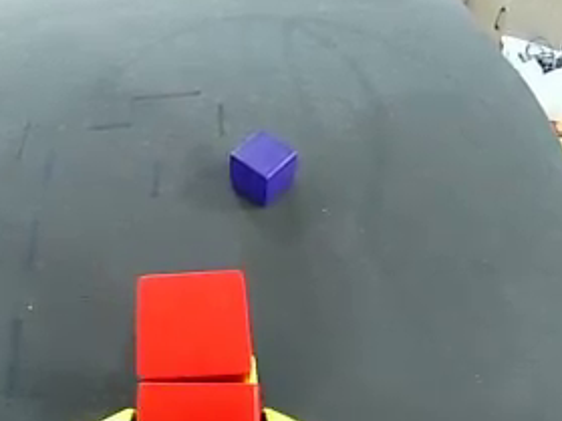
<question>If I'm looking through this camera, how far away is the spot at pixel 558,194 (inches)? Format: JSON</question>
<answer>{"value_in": 12.7}</answer>
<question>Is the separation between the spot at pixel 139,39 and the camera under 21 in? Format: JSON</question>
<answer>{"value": true}</answer>
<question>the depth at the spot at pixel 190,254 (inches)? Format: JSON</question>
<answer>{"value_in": 10.0}</answer>
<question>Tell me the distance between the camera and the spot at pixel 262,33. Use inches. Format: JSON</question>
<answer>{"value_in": 15.9}</answer>
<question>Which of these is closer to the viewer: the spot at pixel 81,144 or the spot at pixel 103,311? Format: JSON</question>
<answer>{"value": "spot at pixel 103,311"}</answer>
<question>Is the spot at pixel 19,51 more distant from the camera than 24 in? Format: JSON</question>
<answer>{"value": false}</answer>
